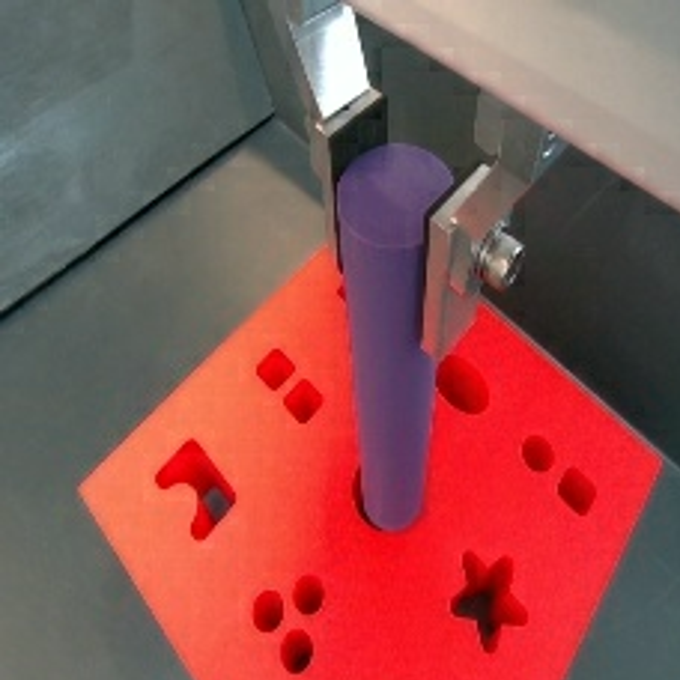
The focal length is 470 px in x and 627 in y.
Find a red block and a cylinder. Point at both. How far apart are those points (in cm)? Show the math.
Red block: at (234, 514), depth ~ 24.2 cm
Cylinder: at (386, 198), depth ~ 12.3 cm
Gap across the image ~ 11.6 cm
Depth gap = 24.2 - 12.3 = 11.9 cm
Total distance = sqrt(gap across the image**2 + depth gap**2) = sqrt(11.6**2 + 11.9**2) = 16.6 cm
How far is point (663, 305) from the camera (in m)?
0.28
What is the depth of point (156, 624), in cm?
26.8
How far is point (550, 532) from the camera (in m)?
0.24
